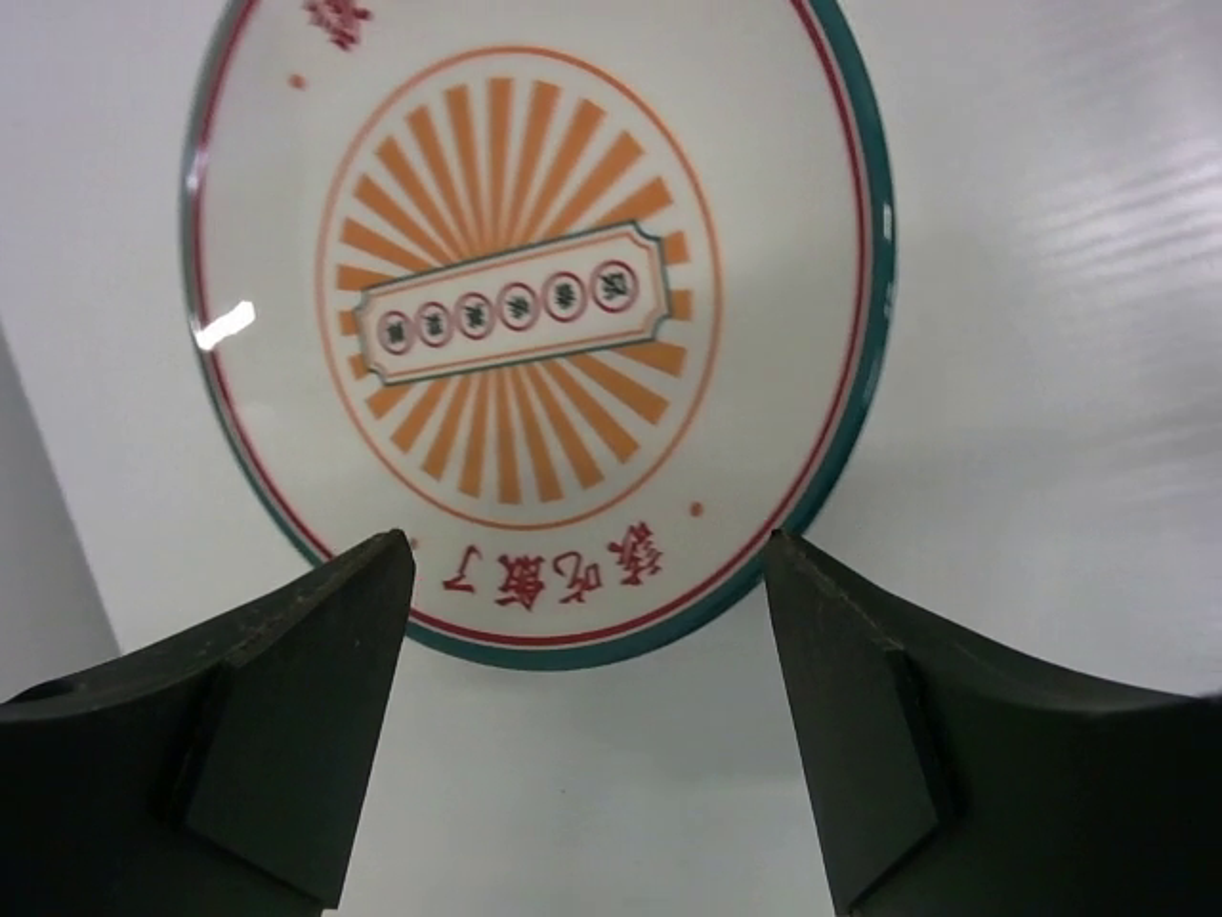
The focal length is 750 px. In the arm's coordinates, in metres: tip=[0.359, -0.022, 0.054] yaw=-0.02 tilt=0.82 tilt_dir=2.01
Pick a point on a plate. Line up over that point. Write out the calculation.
Plate: pixel (541, 300)
Going straight down, the gripper lands at: (661, 510)
Offset right in the picture ≈ -0.034 m
Offset up in the picture ≈ 0.051 m
Picture right, in the arm's axes = (cos(yaw), sin(yaw)) = (cos(-0.02), sin(-0.02)) = (1.000, -0.020)
Picture up, in the arm's axes = (-sin(yaw), cos(yaw)) = (0.020, 1.000)
Move = offset right * picture right + offset up * picture up = -0.034 * (1.000, -0.020) + 0.051 * (0.020, 1.000) = (-0.033, 0.052) m
Target = tip + move = (0.359, -0.022) + (-0.033, 0.052) = (0.326, 0.030) m
Distance to move = sqrt((-0.033)^2 + 0.052^2) = 0.062 m
Lined up to begin with (within 0.02 m)? 0.062 >= 0.02, so no
